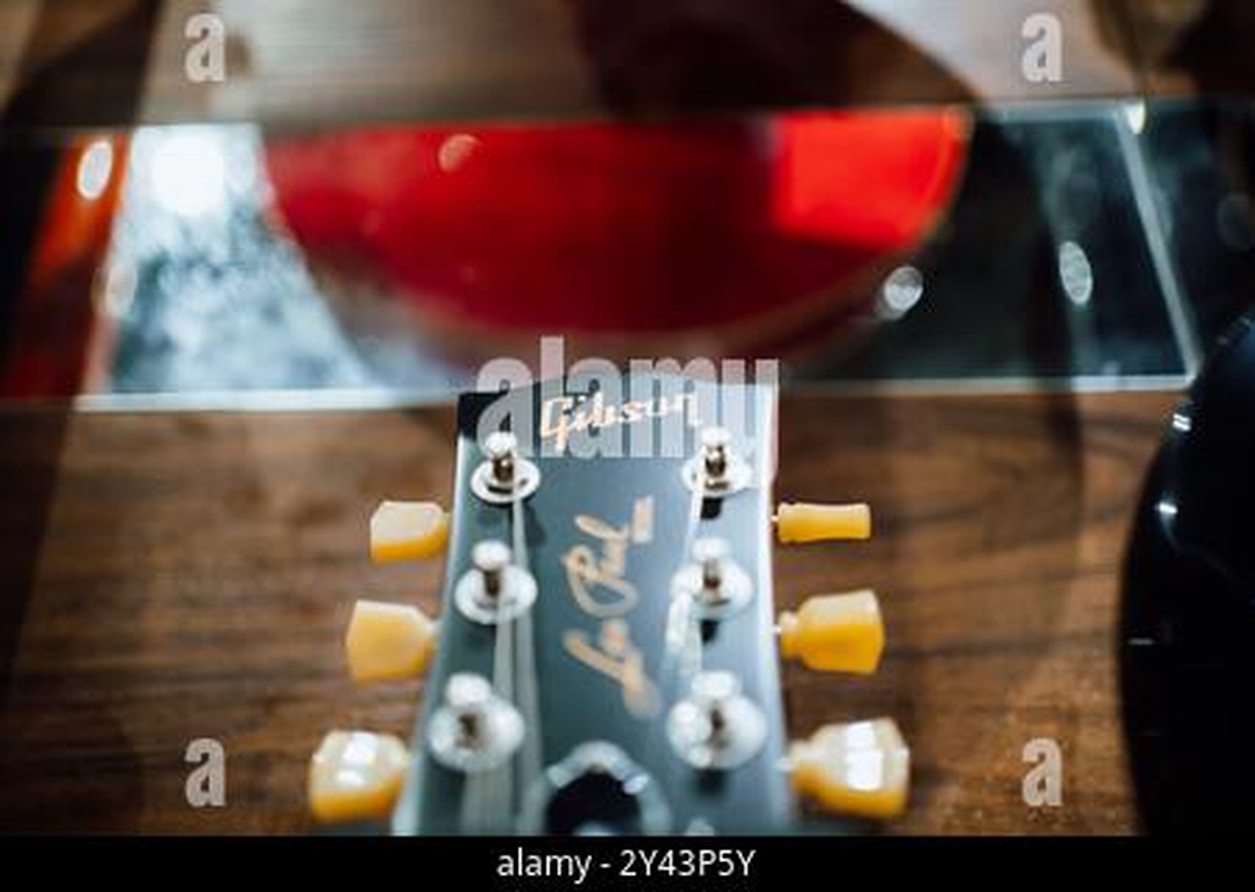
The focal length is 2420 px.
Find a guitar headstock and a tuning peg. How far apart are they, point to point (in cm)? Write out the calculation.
Guitar headstock: pixel (612, 631), depth ≈ 53.5 cm
Tuning peg: pixel (854, 770), depth ≈ 53.0 cm
Offset in the image plane ≈ 6.1 cm
Depth offset = 53.5 − 53.0 = 0.5 cm
Distance = √(offset in the image plane² + depth offset²) = √(6.1² + 0.5²) = 6.1 cm
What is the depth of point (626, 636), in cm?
53.5
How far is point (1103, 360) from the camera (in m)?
0.705
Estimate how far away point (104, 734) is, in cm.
63.6
